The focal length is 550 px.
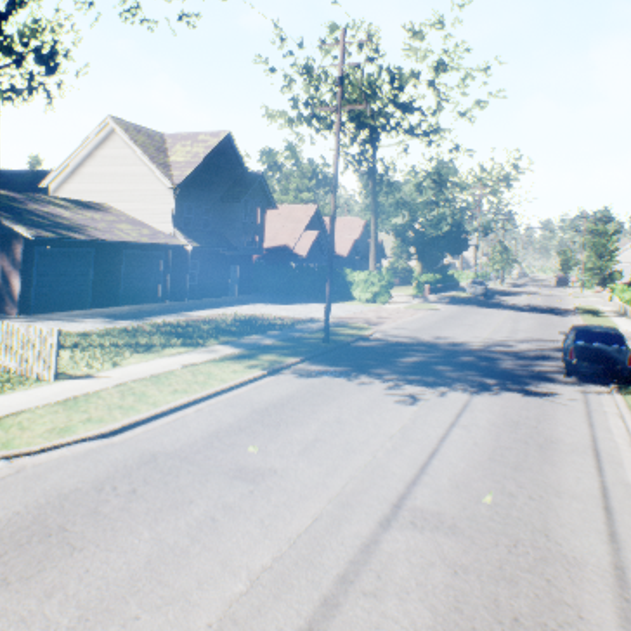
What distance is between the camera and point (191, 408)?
1239cm

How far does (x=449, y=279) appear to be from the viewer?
65546 millimetres

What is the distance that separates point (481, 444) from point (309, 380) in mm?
5533

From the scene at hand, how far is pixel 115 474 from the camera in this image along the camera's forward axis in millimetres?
8696

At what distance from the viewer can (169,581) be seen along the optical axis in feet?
20.4

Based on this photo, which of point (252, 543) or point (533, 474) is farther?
point (533, 474)

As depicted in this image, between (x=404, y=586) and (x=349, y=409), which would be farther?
(x=349, y=409)

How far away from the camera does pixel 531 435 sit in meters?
12.1

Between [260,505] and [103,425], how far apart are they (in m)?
4.01

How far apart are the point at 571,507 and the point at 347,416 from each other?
4810 millimetres

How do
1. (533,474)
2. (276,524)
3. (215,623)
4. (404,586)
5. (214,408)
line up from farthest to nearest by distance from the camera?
1. (214,408)
2. (533,474)
3. (276,524)
4. (404,586)
5. (215,623)

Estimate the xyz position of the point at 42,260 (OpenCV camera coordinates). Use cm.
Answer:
(-1224, -254, 2431)

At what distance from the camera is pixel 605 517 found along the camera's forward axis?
8.62 m

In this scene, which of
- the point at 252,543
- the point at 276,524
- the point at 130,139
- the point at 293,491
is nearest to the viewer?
the point at 252,543

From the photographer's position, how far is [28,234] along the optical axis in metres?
22.3

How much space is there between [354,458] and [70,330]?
587 inches

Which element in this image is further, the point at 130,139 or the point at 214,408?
the point at 130,139

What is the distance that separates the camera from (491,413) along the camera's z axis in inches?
536

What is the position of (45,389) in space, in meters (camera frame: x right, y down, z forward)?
(-6.05, 1.56, 12.62)

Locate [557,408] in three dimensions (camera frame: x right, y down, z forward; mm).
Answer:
(5980, 2168, 14570)

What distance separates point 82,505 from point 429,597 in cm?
446

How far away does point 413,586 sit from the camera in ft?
21.4

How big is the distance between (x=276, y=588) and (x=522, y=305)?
4527 centimetres
